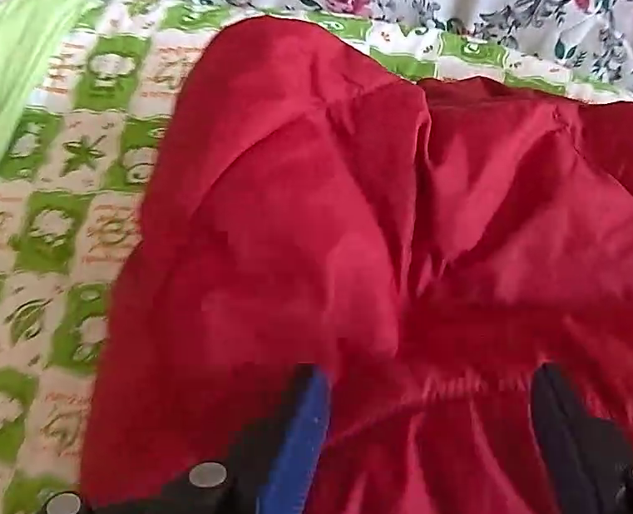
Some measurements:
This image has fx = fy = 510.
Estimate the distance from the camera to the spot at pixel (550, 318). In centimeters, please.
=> 13.4
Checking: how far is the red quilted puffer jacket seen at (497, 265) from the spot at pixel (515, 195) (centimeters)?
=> 2.7
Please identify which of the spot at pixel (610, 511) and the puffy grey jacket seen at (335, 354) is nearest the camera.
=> puffy grey jacket not visible
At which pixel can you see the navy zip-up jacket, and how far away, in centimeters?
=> no navy zip-up jacket in this image
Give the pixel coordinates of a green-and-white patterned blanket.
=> (39, 232)
